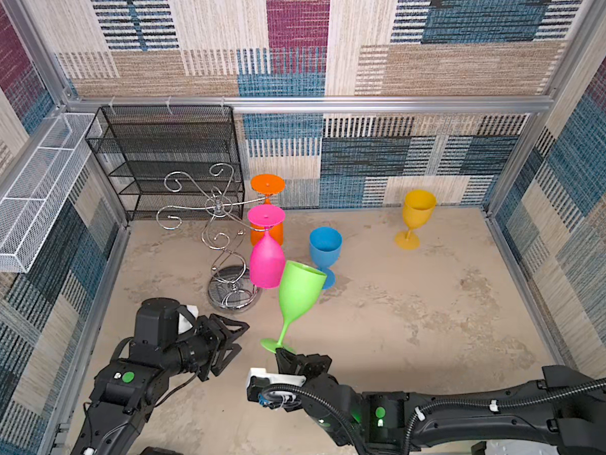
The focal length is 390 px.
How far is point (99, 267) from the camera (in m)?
1.133
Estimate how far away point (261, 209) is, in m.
0.799
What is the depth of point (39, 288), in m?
0.855
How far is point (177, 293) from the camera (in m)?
1.048
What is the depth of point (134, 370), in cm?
52.6
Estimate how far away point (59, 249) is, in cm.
92.9
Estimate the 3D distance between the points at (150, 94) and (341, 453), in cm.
94.0
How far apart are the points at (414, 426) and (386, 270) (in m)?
0.614
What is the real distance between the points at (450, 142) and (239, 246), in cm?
68.4
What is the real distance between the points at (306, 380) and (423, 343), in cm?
43.8
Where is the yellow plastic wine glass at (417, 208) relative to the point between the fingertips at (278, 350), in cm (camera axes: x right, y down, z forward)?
35.8, -29.7, 29.7
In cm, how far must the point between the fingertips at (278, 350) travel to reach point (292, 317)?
6.6
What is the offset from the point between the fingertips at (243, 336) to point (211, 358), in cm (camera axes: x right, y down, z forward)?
-4.2, 1.6, -9.4
